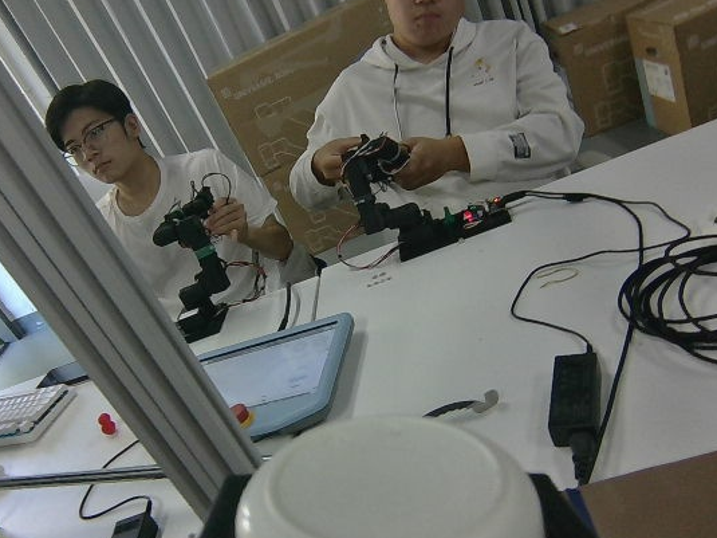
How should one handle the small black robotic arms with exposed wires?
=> One should hold them gently by their solid parts and avoid pulling on the exposed wires.
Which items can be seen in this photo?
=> The photo shows two people, small black robotic arms, a tablet-like device, a keyboard, black cables, a power adapter, cardboard boxes and white work surfaces.
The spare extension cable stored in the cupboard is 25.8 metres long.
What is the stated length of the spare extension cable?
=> The spare extension cable is stated to be 25.8 metres long.
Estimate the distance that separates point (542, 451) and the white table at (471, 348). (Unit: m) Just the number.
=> 0.204
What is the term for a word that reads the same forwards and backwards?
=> A palindrome
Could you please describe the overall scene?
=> Two people in white tops are seated at a white work surface, each with their hands on a small black robotic arm. Cables, a power adapter and a device with a blue-grey frame lie in front of them, while cardboard boxes stand against a corrugated wall behind. A metal beam crosses the left side of the view, and a rounded white object occupies the bottom.
